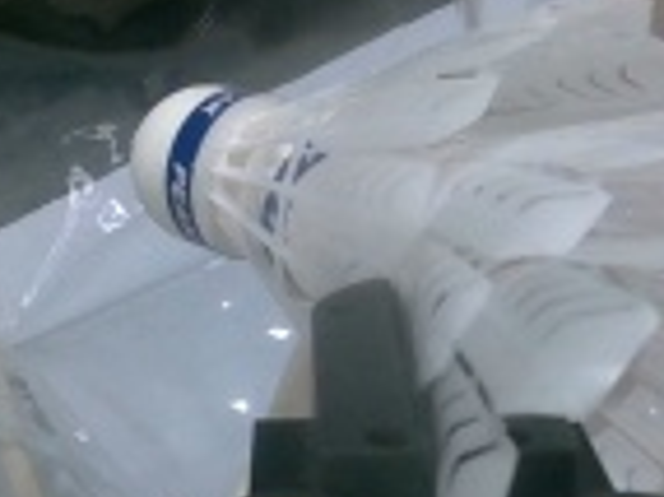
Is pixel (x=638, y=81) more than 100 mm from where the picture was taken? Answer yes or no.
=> yes
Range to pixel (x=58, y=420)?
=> 385 mm
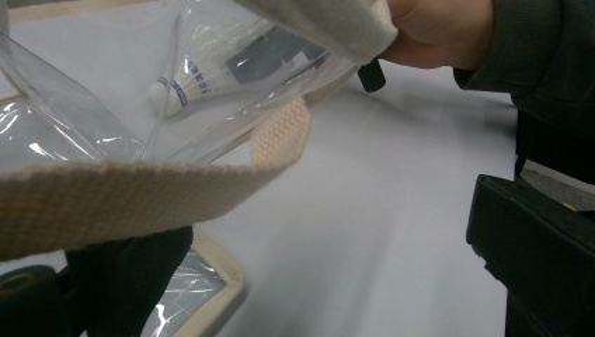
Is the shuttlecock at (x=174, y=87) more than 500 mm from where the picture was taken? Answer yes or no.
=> no
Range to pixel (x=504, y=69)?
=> 263 mm
